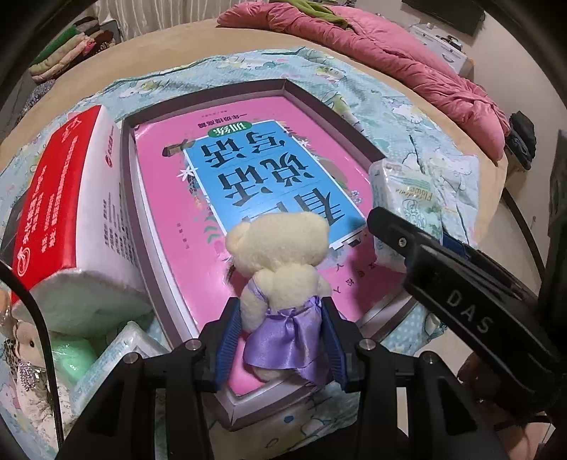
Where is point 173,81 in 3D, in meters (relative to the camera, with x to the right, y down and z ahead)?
(-0.191, -0.293, 0.265)

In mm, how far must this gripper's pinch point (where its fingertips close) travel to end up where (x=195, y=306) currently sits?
57

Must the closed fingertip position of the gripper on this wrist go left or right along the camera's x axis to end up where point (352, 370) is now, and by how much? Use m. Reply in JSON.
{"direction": "right", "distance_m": 0.025}

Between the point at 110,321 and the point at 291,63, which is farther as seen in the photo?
the point at 291,63

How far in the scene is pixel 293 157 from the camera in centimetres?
20.4

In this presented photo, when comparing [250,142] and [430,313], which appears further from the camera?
[250,142]

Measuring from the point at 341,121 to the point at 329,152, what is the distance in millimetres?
44

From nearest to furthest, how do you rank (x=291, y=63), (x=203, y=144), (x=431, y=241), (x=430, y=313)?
(x=431, y=241) < (x=430, y=313) < (x=203, y=144) < (x=291, y=63)

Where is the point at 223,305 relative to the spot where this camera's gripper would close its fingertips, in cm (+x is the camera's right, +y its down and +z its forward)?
(-3.8, 0.4, 0.5)

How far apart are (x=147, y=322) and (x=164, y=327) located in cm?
4.8

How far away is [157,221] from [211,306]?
83 millimetres

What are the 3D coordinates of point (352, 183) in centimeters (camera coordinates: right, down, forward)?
(7.1, -6.3, 20.2)

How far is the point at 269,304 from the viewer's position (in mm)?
110

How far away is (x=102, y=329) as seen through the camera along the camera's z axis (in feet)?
0.362

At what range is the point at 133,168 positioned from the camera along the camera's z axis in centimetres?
16.5

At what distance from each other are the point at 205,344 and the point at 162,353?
4.5cm

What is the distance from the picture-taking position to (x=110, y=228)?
0.097 m

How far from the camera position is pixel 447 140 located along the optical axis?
0.963 feet

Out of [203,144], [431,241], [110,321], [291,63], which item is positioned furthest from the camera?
[291,63]

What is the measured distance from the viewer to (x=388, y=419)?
3.9 cm

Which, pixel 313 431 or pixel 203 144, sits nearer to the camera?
pixel 313 431

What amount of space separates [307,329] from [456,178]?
308mm

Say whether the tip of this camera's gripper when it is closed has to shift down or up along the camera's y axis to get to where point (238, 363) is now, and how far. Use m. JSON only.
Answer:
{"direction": "down", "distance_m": 0.037}

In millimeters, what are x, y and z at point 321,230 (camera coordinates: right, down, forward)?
(23, -10, 123)

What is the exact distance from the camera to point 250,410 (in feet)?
0.309

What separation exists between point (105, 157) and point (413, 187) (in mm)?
225

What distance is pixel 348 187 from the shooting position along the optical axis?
19.9cm
